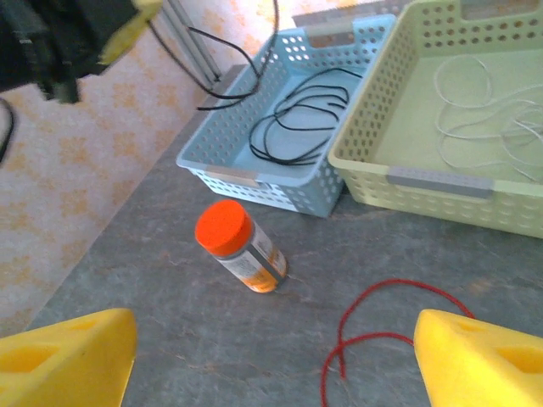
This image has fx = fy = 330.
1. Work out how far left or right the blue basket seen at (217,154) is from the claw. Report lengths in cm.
8.5 centimeters left
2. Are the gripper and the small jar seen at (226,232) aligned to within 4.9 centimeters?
No
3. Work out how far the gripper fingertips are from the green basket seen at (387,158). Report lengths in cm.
35.0 centimeters
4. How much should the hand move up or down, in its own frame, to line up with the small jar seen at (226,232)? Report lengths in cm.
8.2 centimeters down
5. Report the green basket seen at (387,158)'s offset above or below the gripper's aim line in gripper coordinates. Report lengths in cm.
5.8 centimeters down
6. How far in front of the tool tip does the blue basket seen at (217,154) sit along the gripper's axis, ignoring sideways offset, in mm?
402 millimeters
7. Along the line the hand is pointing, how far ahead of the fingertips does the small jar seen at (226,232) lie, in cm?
18.3 centimeters
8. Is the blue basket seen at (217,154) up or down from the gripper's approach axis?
Down
